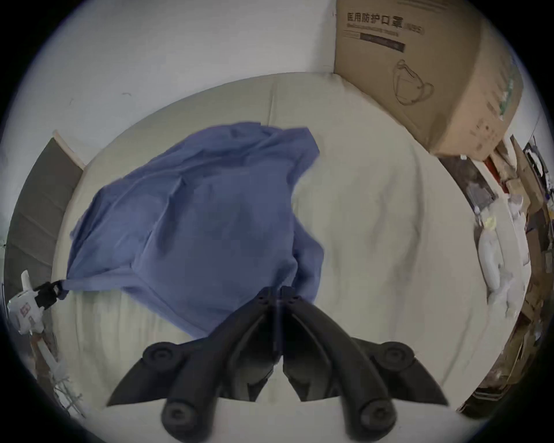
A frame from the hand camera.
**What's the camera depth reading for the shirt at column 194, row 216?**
Around 203 millimetres

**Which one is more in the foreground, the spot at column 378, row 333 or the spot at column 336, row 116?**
The spot at column 378, row 333

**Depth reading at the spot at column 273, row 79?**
Around 448 millimetres

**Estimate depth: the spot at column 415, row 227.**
Around 175 millimetres

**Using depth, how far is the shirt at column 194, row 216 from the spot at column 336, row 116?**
Around 343 millimetres

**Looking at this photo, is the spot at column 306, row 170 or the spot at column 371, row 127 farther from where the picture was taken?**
The spot at column 371, row 127

